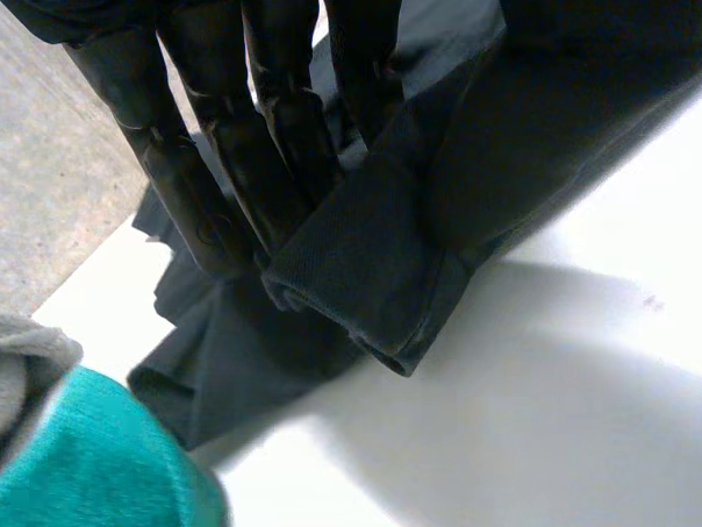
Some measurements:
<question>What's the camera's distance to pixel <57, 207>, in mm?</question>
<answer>around 539 millimetres</answer>
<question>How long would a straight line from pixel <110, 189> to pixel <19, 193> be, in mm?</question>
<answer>around 96 millimetres</answer>
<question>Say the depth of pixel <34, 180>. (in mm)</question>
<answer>around 522 millimetres</answer>
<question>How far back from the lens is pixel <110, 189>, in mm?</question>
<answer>around 571 millimetres</answer>
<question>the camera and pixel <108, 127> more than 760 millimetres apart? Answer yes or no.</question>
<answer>no</answer>
